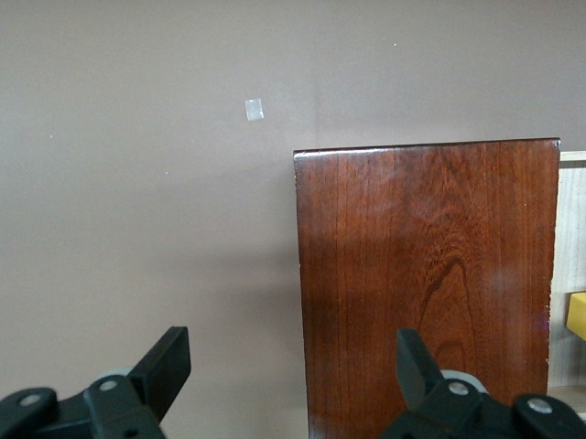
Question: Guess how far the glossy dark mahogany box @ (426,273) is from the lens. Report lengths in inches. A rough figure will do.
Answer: 14 inches

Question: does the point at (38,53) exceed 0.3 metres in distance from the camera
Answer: yes

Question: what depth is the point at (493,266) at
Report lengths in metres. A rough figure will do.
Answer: 0.35 metres

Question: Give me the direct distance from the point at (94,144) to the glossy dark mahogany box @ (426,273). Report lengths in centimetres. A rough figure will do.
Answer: 51 centimetres

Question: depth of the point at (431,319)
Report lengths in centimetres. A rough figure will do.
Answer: 36 centimetres

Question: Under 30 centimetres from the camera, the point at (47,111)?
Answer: no

